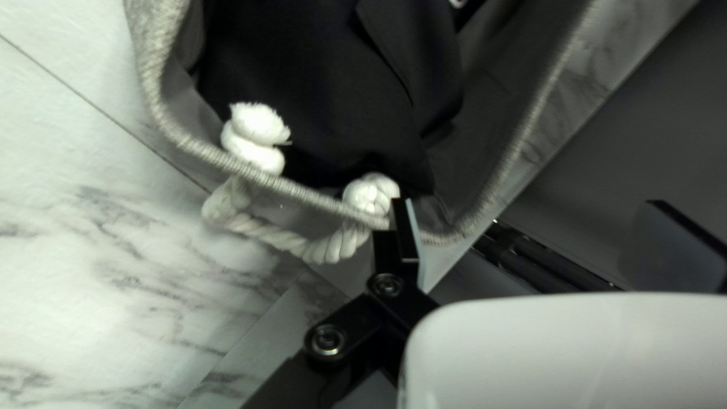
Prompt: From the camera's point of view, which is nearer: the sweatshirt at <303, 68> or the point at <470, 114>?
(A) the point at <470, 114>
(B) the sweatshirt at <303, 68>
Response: B

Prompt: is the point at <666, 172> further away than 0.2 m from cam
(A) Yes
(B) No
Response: A

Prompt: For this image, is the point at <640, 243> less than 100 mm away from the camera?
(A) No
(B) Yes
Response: A

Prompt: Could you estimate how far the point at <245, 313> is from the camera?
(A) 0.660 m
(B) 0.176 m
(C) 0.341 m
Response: C

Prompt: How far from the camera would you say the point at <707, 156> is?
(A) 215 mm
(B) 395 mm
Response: B

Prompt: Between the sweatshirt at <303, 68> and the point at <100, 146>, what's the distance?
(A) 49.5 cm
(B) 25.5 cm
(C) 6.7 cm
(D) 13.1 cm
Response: D

